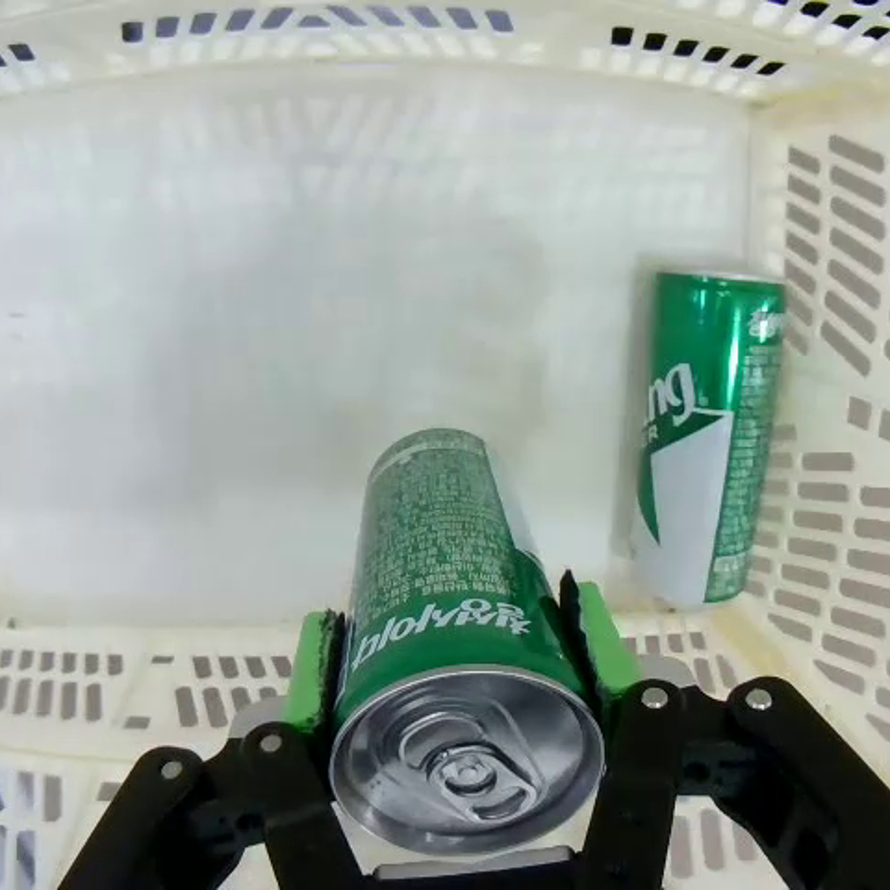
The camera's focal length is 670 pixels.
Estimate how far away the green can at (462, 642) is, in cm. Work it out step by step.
Real size ≈ 4.5 cm
Endpoints: (348, 633), (571, 652)
Apparent size = sqrt((571 - 348)^2 + (652 - 633)^2) = 224 px
Depth = focal length * real size / apparent size = 670 * 4.5 / 224 = 13.5 cm
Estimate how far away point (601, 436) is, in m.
0.277
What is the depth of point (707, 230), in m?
0.254
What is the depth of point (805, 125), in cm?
20.8
